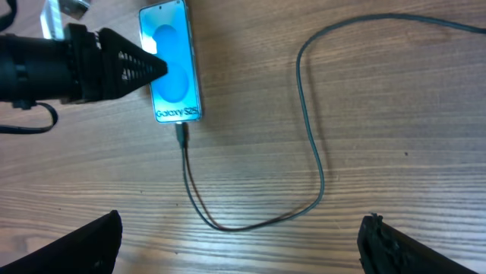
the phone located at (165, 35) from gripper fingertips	28cm
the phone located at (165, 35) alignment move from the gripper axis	left: 9cm; up: 6cm
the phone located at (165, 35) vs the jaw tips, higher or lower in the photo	higher
